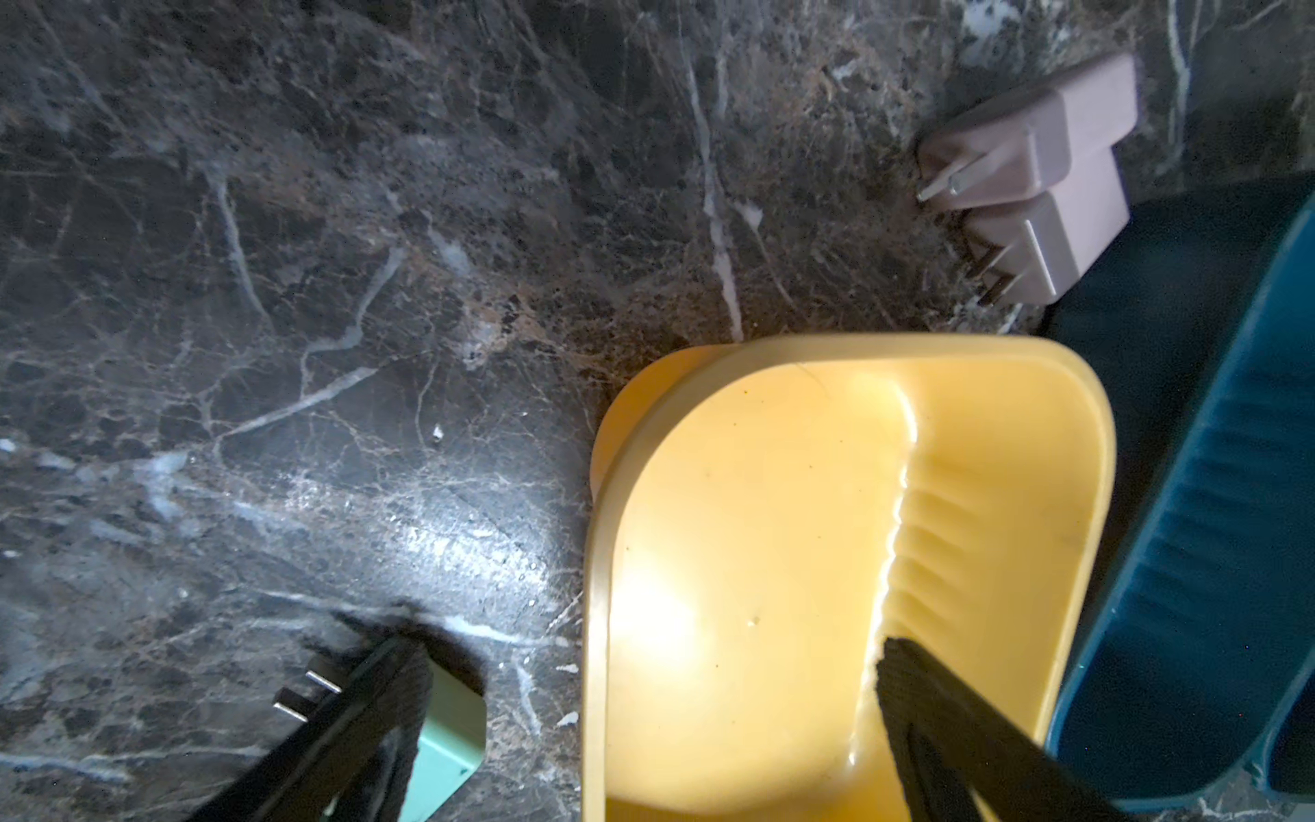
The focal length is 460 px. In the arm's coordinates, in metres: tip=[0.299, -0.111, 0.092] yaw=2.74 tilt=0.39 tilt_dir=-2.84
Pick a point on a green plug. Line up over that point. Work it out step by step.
Green plug: at (448, 733)
Going straight down, the gripper lands at: (584, 502)
Error right in the image ≈ -0.049 m
Error up in the image ≈ -0.058 m
Image right, in the arm's axes = (cos(yaw), sin(yaw)) = (cos(2.74), sin(2.74)) = (-0.920, 0.391)
Image up, in the arm's axes = (-sin(yaw), cos(yaw)) = (-0.391, -0.920)
Move = error right · image right + error up · image up = -0.049 · (-0.920, 0.391) + (-0.058) · (-0.391, -0.920) = (0.068, 0.034) m
New position = tip + move = (0.299, -0.111) + (0.068, 0.034) = (0.367, -0.077) m
Distance to move = √(0.068² + 0.034²) = 0.076 m
Lined up to begin with (within 0.02 m)? 0.076 ≥ 0.02, so no
